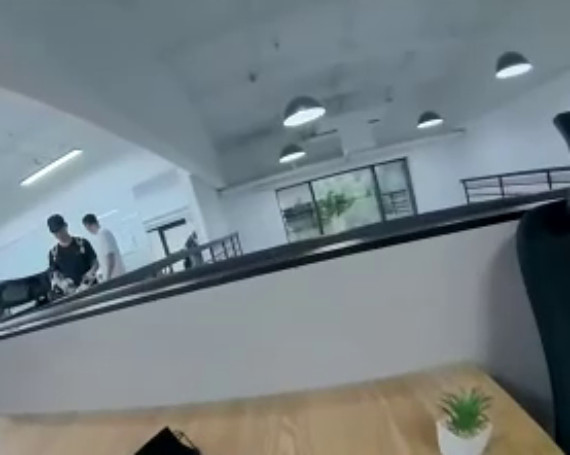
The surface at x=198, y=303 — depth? Around 55.7 cm.
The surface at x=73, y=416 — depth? Around 53.4 cm.
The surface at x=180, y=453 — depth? Around 34.5 cm.
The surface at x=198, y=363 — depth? Around 55.7 cm.
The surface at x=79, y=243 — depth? Around 253.4 cm.
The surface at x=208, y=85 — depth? Around 435.2 cm.
